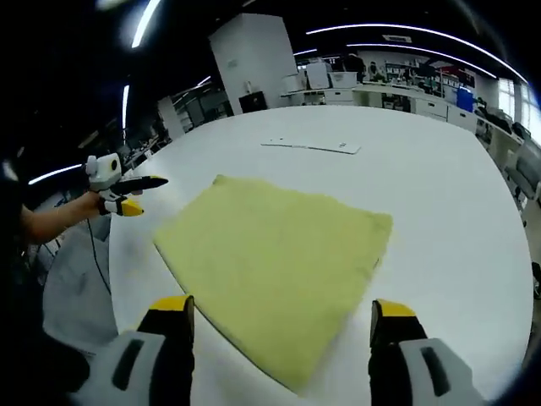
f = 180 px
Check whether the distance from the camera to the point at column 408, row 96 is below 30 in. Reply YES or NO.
NO
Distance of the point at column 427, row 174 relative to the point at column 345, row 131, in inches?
about 11.6 in
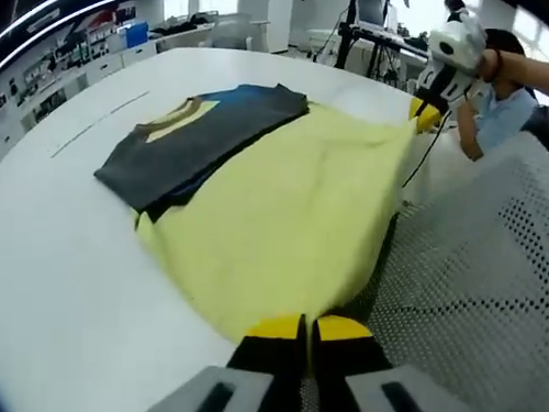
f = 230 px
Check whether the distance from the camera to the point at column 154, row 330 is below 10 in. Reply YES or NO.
YES
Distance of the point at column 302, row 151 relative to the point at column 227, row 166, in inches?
about 3.7 in
